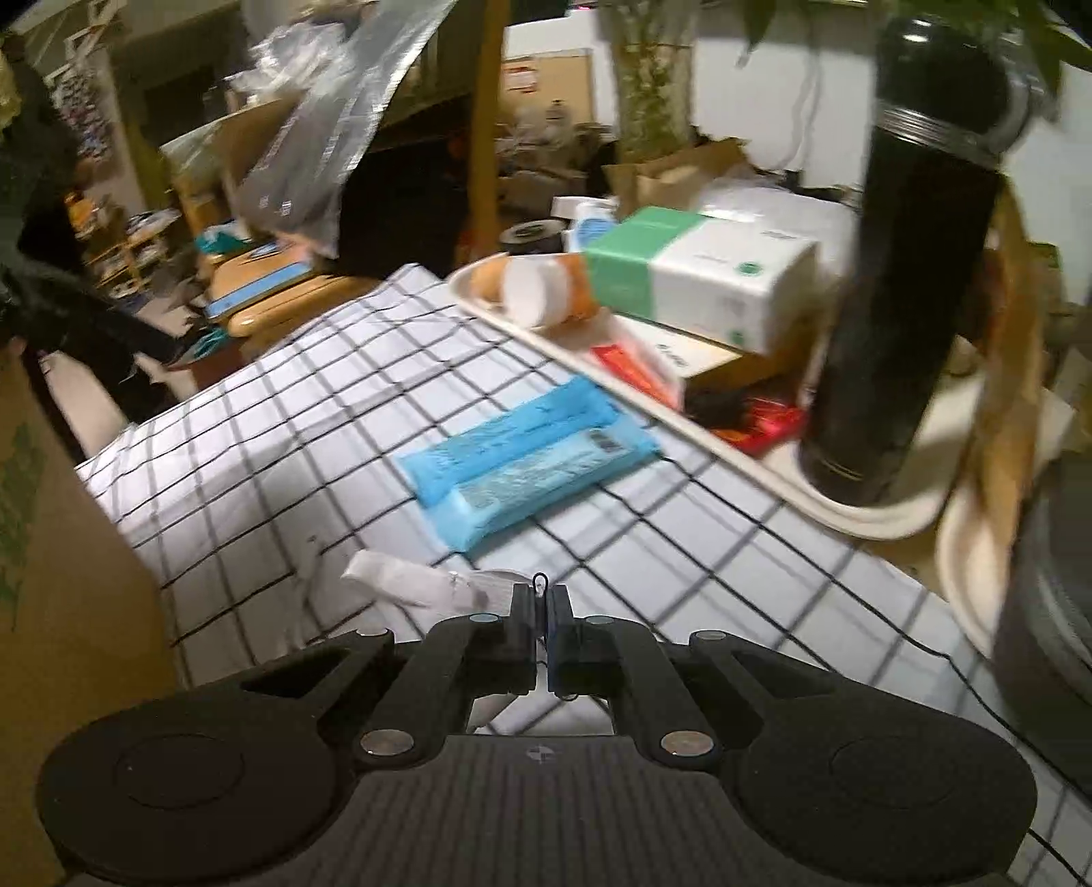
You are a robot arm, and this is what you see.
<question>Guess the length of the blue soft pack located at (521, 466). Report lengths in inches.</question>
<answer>5.0 inches</answer>
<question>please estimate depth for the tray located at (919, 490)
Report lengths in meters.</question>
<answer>0.229 meters</answer>
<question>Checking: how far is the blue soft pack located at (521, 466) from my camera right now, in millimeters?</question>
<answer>270 millimeters</answer>
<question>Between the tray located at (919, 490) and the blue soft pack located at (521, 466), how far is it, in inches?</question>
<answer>8.9 inches</answer>
